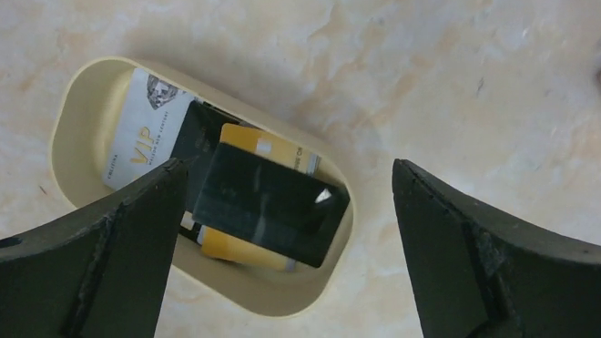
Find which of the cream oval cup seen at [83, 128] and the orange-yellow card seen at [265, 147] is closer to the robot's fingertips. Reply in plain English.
Of the cream oval cup seen at [83, 128] and the orange-yellow card seen at [265, 147], the one the claw is nearest to is the orange-yellow card.
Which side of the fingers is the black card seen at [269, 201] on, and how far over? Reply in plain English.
The sideways correction needed to align the end effector with the black card seen at [269, 201] is 1.1 centimeters left.
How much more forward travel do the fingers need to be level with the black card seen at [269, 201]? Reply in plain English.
The axial distance from the jaws to the black card seen at [269, 201] is 3.2 centimeters.
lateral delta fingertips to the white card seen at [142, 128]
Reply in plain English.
The off-center distance of the white card seen at [142, 128] from the gripper centerline is 9.7 centimeters left.
